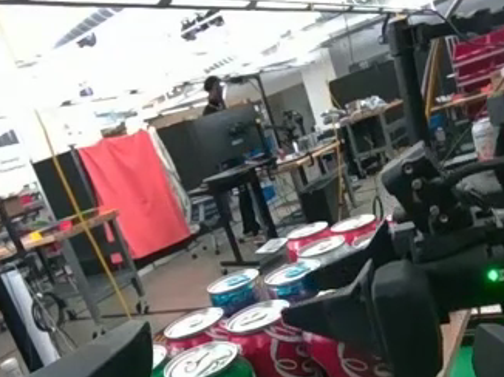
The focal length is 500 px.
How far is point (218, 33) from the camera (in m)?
5.399
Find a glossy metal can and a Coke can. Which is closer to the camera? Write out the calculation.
Glossy metal can: pixel (231, 291), depth ≈ 45.3 cm
Coke can: pixel (272, 346), depth ≈ 37.0 cm
Depths: 37.0 < 45.3
Closer to the camera: Coke can
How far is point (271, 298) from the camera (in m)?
0.434
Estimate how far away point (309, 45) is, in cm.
564.0
